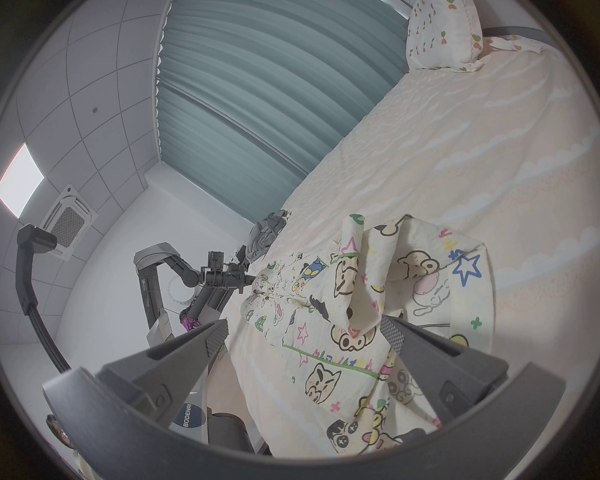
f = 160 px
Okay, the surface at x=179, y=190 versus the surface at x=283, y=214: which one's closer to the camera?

surface at x=283, y=214

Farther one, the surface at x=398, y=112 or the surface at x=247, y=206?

surface at x=247, y=206

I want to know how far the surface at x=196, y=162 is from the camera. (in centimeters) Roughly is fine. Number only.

212

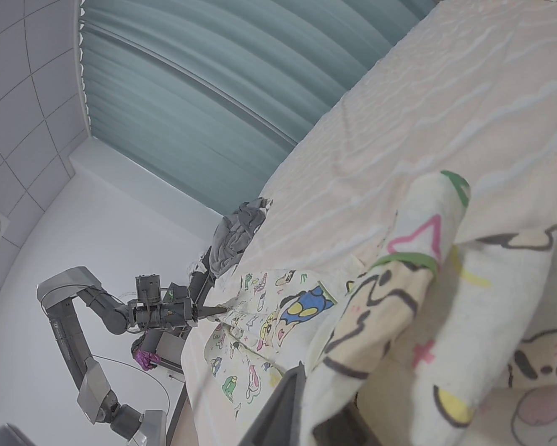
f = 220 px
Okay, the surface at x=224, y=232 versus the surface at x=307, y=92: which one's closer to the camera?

surface at x=224, y=232

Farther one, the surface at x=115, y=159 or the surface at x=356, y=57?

surface at x=115, y=159

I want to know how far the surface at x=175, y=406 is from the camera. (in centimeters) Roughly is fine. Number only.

201

